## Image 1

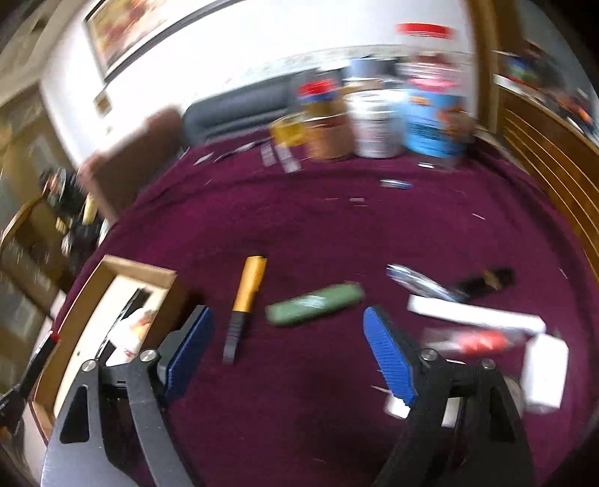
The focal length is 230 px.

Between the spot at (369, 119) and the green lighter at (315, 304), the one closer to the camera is the green lighter at (315, 304).
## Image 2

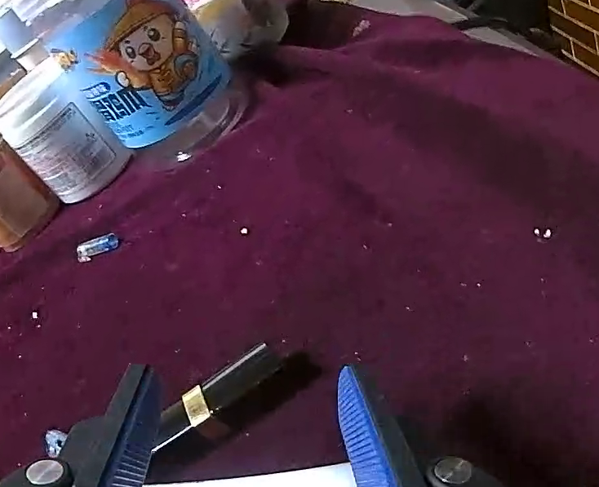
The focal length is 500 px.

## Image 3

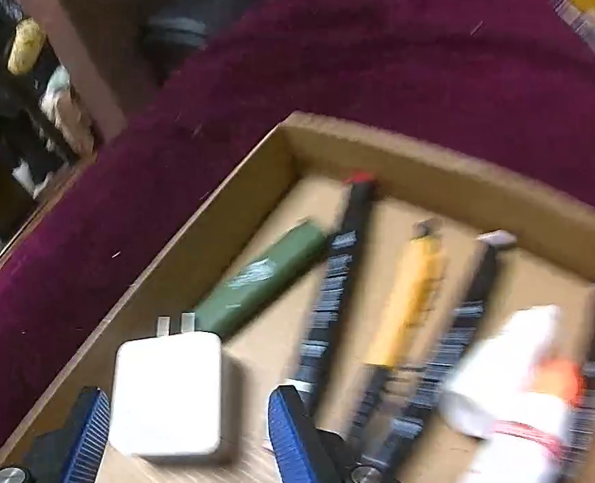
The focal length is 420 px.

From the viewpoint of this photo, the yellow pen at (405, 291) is 18.4 cm away.
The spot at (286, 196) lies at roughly 23.9 cm from the camera.
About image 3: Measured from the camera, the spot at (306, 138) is 22.5 cm away.
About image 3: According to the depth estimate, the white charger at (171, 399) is 14.9 cm from the camera.
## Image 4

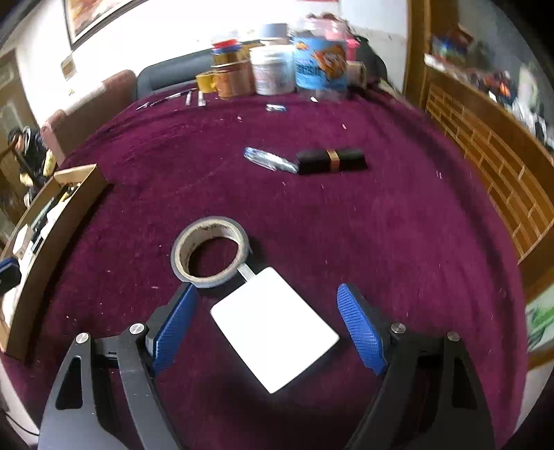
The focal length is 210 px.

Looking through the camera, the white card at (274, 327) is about 10.7 cm away.
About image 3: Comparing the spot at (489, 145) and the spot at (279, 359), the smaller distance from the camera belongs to the spot at (279, 359).
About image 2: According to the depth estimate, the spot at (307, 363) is 18.9 cm from the camera.
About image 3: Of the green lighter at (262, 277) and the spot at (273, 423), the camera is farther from the green lighter at (262, 277).
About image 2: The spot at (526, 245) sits 17.7 cm from the camera.
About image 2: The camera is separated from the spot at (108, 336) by 25.4 cm.
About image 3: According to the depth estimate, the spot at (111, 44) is 107.7 cm from the camera.
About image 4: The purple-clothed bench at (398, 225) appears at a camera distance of 16.0 cm.
